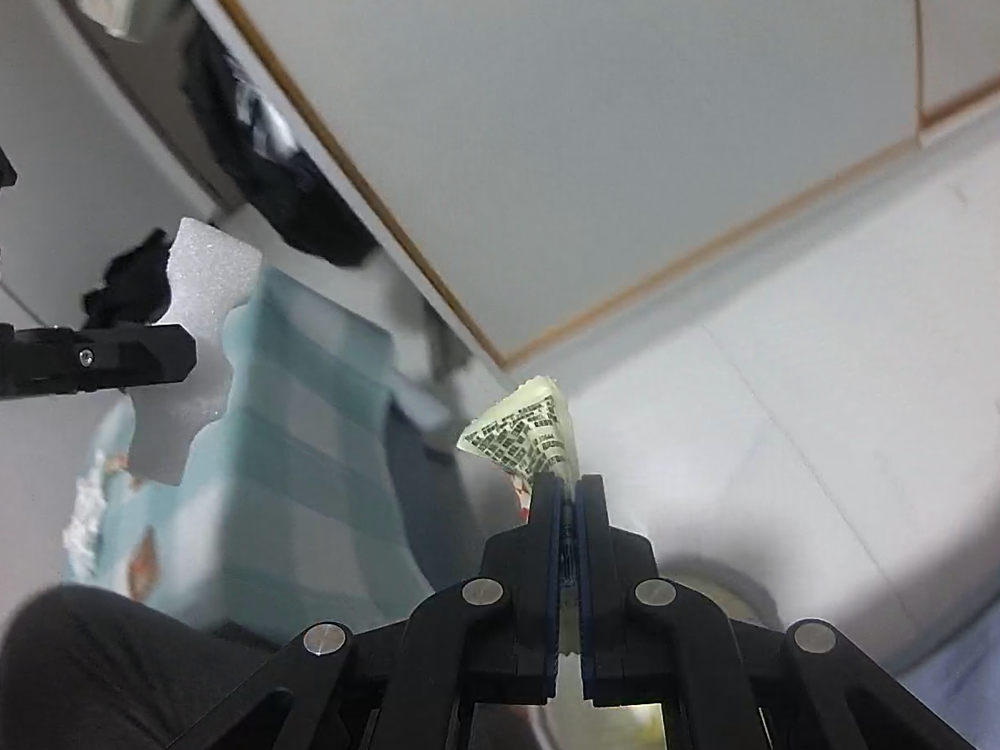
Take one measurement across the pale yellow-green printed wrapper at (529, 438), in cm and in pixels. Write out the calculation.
Physical size ≈ 2.7 cm
Edge pixels: (510, 474), (558, 386)
Size in pixels = √((558 − 510)² + (474 − 386)²) = 100 px
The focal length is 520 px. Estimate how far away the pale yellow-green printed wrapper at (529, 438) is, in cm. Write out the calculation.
Distance = focal length × physical size ÷ size in pixels = 520 × 2.7 ÷ 100 = 14.0 cm
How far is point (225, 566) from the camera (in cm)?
26.2
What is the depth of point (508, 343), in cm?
67.6
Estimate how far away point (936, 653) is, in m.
0.402
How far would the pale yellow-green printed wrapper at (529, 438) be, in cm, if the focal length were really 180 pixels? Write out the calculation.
Distance = focal length × physical size ÷ size in pixels = 180 × 2.7 ÷ 100 = 4.9 cm
